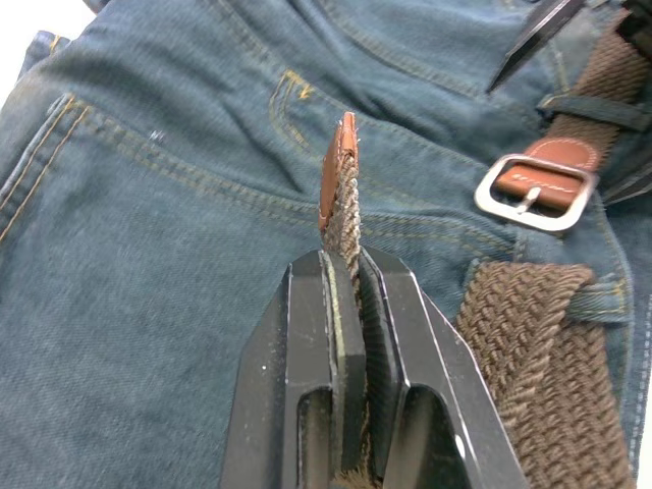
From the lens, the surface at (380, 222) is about 17.6 cm away.
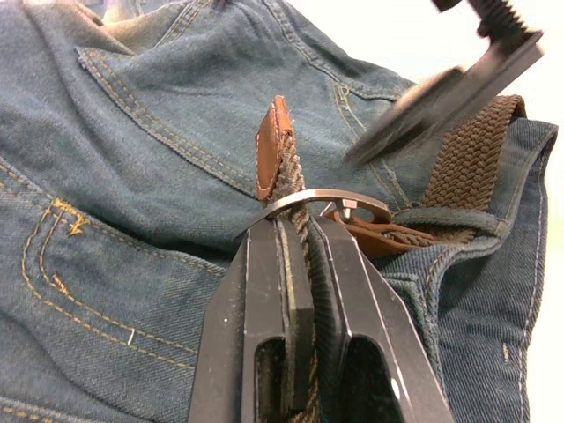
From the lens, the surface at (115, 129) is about 17.6 cm away.
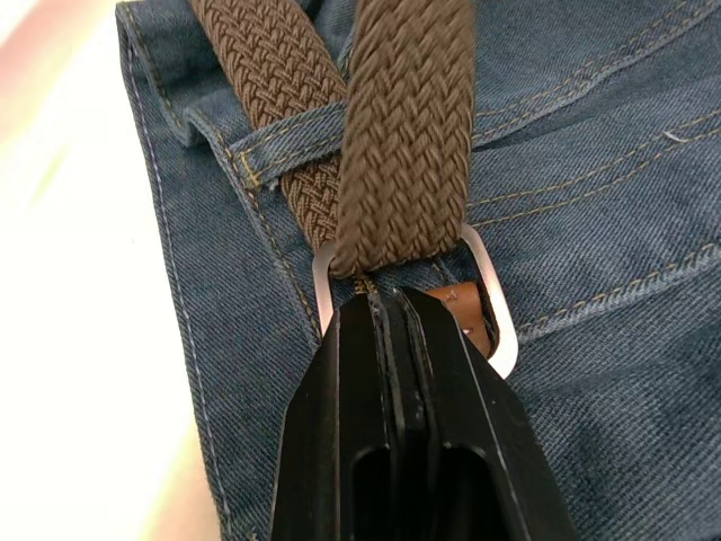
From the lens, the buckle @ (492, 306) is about 9.6 cm away.
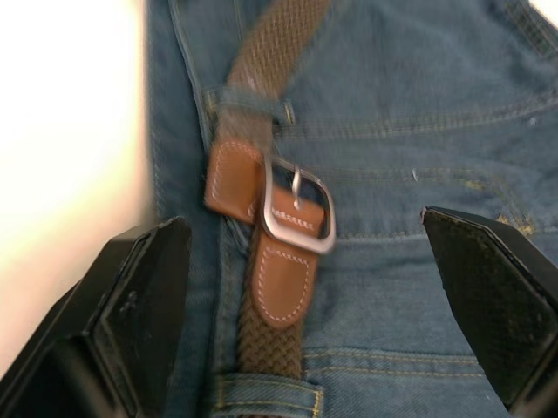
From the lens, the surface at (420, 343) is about 16.4 cm away.
